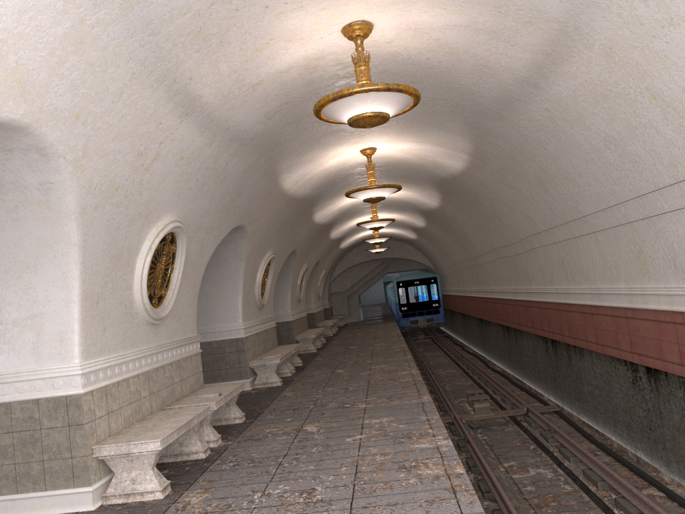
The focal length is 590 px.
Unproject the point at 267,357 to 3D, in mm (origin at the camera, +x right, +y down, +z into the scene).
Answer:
(-1430, 1930, 11374)

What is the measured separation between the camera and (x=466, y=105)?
7.54 m

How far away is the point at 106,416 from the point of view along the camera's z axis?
542 centimetres

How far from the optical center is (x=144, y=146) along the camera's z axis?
530 cm

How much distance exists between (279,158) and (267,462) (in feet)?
15.0

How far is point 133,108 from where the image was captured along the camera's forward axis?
476 centimetres

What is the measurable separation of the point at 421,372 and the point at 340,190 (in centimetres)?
680

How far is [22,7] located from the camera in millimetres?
3189

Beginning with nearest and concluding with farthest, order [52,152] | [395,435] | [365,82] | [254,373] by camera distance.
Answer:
[52,152], [365,82], [395,435], [254,373]

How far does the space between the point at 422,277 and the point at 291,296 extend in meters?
11.6

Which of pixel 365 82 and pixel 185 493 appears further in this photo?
pixel 365 82

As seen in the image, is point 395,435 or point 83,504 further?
point 395,435

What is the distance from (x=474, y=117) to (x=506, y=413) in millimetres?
5568

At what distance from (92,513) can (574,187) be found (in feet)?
21.1

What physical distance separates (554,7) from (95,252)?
4353mm

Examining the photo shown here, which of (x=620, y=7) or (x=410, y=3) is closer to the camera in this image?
(x=620, y=7)

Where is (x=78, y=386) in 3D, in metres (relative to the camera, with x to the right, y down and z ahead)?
(-2.25, 1.10, 5.06)

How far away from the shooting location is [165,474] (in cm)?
584

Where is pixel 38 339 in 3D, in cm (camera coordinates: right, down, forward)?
(-262, 71, 511)

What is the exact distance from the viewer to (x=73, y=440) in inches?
198

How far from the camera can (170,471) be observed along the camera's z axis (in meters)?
5.91

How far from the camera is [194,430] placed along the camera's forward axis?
634 centimetres

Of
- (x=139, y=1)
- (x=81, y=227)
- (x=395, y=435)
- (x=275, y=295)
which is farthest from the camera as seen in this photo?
(x=275, y=295)
